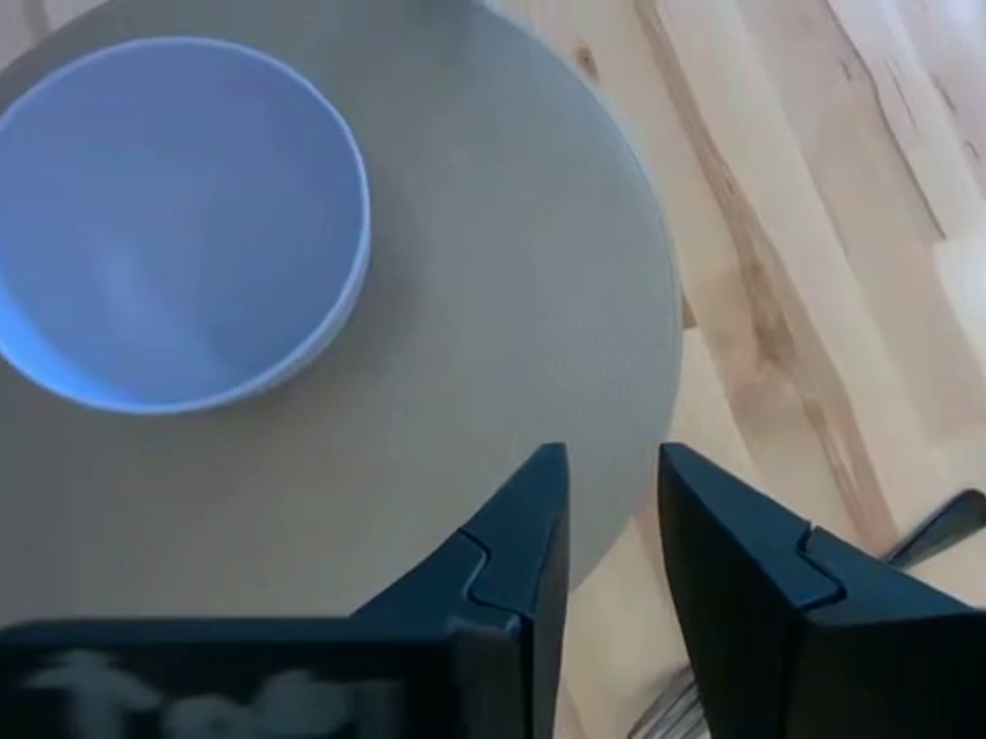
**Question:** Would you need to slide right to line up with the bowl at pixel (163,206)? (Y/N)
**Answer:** N

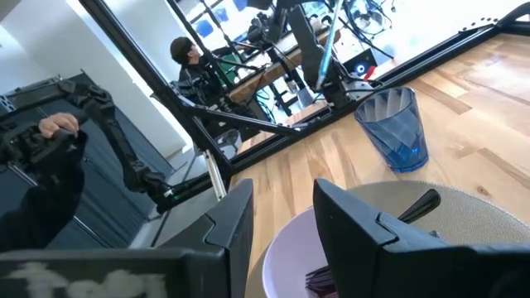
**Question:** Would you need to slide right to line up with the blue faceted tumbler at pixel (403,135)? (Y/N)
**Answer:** Y

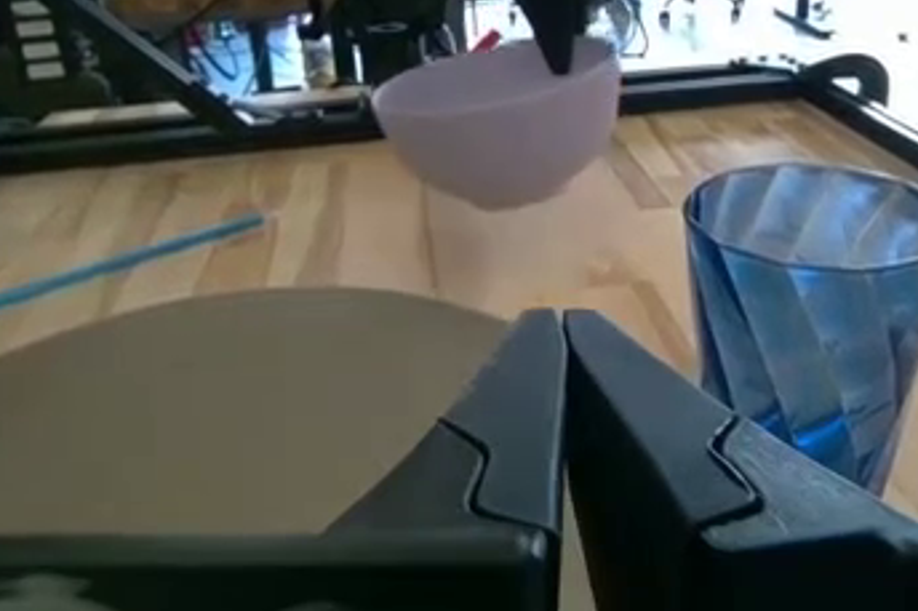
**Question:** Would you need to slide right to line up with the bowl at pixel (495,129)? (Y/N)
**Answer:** N

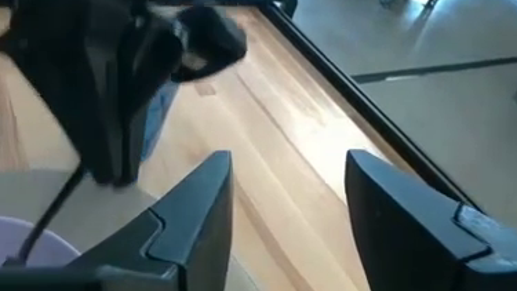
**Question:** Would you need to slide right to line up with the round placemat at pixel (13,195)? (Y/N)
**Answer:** N

